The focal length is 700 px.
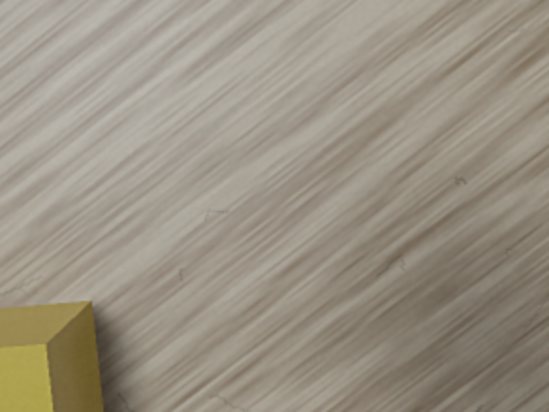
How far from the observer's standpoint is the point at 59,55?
0.15m

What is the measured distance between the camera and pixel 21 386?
12.1 centimetres

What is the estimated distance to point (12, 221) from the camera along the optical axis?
15.5 cm

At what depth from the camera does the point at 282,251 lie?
15.8 cm

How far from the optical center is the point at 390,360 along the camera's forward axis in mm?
161

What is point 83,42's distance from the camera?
15.3 centimetres

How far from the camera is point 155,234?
156mm

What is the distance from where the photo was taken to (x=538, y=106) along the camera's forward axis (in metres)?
0.16
